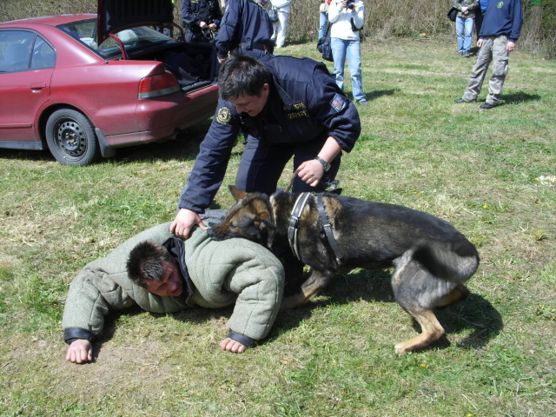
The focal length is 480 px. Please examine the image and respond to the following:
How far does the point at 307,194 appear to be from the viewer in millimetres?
3426

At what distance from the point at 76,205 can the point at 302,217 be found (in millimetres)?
2958

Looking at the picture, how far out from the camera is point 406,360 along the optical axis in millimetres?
3020

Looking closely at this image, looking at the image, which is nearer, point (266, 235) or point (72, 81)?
point (266, 235)

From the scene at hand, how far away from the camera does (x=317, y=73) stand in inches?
137

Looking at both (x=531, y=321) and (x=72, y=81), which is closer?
(x=531, y=321)

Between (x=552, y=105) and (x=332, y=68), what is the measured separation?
20.0 ft

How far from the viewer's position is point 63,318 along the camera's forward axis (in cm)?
325

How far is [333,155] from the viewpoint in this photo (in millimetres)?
3389

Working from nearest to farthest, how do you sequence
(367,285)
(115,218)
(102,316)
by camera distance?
(102,316) < (367,285) < (115,218)

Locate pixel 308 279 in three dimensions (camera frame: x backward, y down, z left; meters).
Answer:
(-3.49, 0.51, -0.22)

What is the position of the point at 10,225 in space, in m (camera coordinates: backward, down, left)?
(-4.79, 0.17, 2.67)

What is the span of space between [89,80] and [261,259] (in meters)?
4.08

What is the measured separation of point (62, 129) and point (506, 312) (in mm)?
5651

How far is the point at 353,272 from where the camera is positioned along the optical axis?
409 cm

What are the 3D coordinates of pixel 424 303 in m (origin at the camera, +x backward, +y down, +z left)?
(-3.00, 0.59, -0.91)

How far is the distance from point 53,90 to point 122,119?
1.01 meters

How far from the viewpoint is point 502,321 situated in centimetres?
334

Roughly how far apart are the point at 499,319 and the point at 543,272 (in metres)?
0.79

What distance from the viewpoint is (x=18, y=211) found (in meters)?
5.10

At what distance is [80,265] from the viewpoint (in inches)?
162

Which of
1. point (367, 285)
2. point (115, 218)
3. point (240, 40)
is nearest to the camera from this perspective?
point (367, 285)

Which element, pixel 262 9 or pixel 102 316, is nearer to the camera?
pixel 102 316
